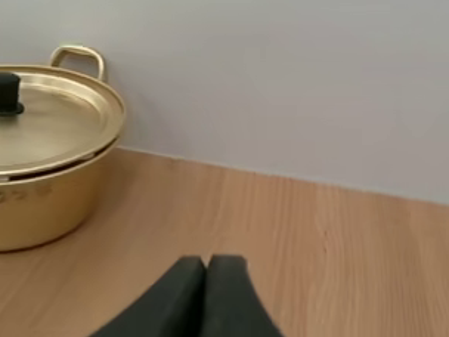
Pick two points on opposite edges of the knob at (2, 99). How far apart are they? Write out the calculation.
Real span ≈ 2.9 cm
Edge pixels: (2, 73), (2, 116)
Span in pixels = 116 − 73 = 43 px
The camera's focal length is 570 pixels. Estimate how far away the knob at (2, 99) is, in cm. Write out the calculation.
Depth = focal length × real span ÷ span in pixels = 570 × 2.9 ÷ 43 = 38.4 cm
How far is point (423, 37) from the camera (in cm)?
45.3
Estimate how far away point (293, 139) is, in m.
0.507
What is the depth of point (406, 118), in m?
0.487
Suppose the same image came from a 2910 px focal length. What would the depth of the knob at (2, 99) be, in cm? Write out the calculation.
Depth = focal length × real span ÷ span in pixels = 2910 × 2.9 ÷ 43 = 196.3 cm
